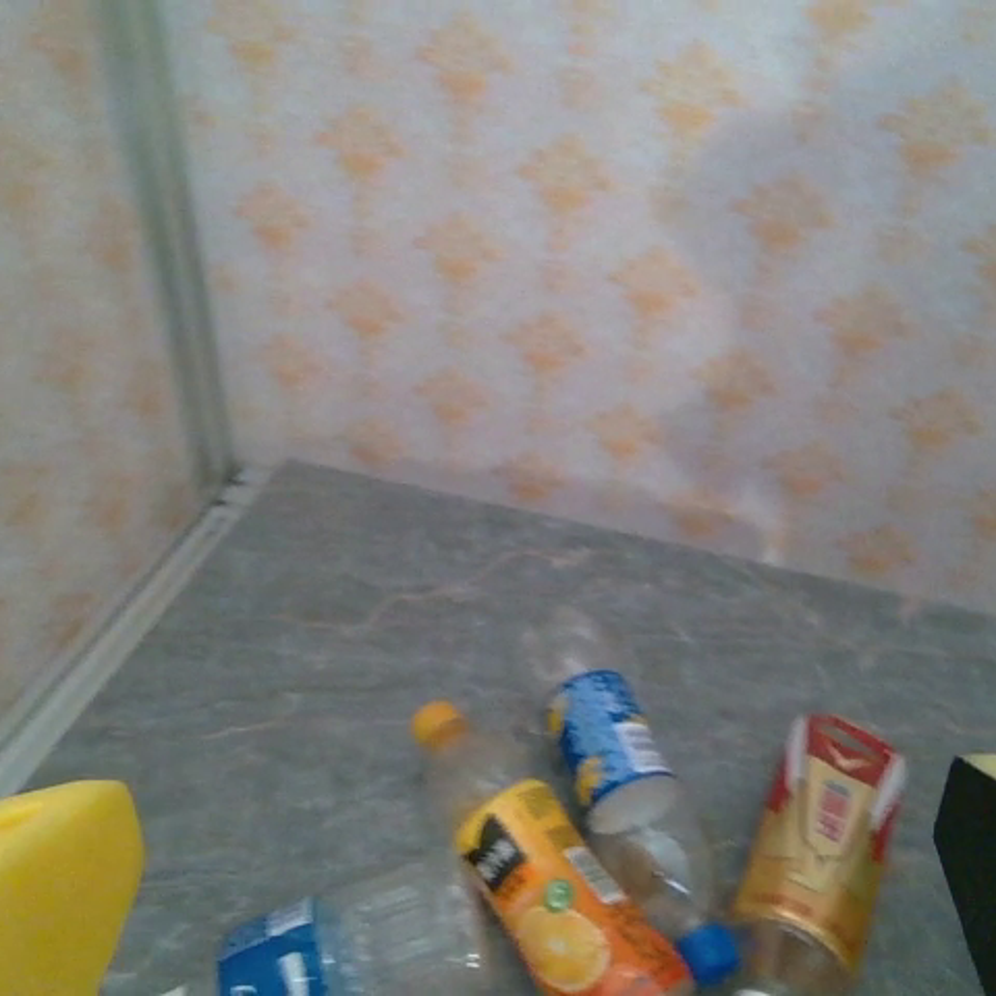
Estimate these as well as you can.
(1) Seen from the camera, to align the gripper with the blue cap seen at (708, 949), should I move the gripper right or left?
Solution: right
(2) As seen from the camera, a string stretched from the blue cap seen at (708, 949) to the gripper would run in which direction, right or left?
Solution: left
